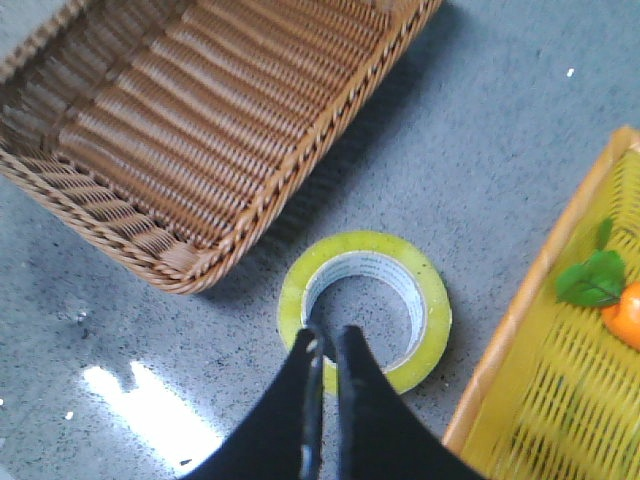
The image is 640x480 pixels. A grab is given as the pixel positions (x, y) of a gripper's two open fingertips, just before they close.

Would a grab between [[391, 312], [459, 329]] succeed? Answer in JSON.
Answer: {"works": true}

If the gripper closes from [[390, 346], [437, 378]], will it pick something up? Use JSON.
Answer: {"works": true}

